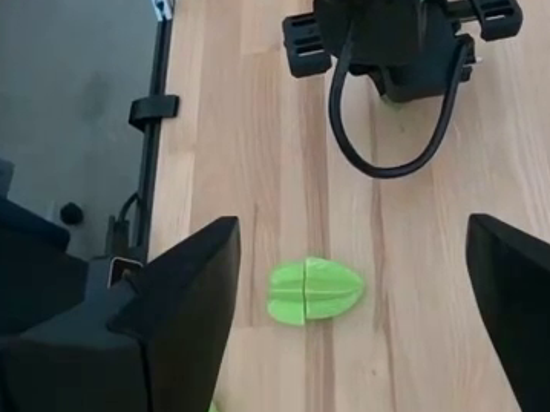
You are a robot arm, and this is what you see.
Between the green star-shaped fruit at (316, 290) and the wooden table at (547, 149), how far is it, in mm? ~223 mm
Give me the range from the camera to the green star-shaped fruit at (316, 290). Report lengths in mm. ~388 mm
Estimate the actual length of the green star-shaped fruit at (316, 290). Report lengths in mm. ~78 mm
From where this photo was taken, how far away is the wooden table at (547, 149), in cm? ~40.9 cm
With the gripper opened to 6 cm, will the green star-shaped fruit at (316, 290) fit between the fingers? Yes
